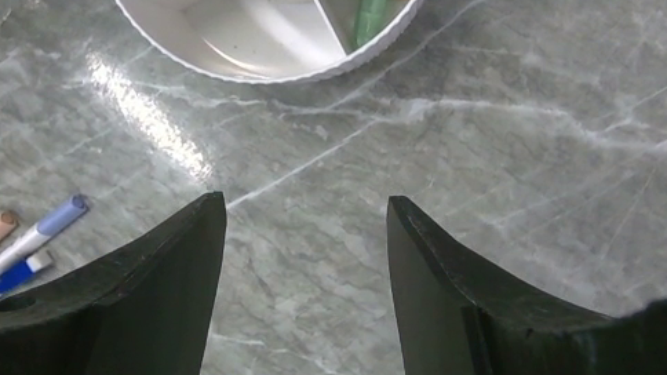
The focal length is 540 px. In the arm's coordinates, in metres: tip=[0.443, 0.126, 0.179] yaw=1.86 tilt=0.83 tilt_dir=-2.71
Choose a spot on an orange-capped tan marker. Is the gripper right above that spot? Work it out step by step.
Orange-capped tan marker: pixel (3, 225)
Going straight down, the gripper lands at: (357, 154)
Offset right in the image ~ -0.224 m
Offset up in the image ~ -0.048 m
Image right, in the arm's axes = (cos(yaw), sin(yaw)) = (cos(1.86), sin(1.86)) = (-0.285, 0.958)
Image up, in the arm's axes = (-sin(yaw), cos(yaw)) = (-0.958, -0.285)
Move = offset right * image right + offset up * image up = -0.224 * (-0.285, 0.958) + (-0.048) * (-0.958, -0.285) = (0.110, -0.201) m
Target = tip + move = (0.443, 0.126) + (0.110, -0.201) = (0.553, -0.075) m
Length of the move = sqrt(0.110**2 + (-0.201)**2) = 0.229 m
Lined up (within 0.02 m)? 0.229 >= 0.02, so no
